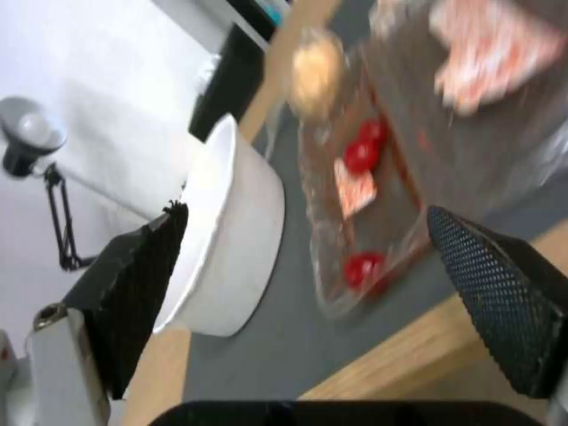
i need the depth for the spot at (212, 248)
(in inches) 11.1 in.
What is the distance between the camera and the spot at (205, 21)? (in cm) 81.8 cm.
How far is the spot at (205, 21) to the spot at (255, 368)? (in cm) 75.1 cm.
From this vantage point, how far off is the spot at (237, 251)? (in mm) 302 mm.
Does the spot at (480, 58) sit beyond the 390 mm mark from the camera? No.
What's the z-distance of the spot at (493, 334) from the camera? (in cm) 8.6 cm.
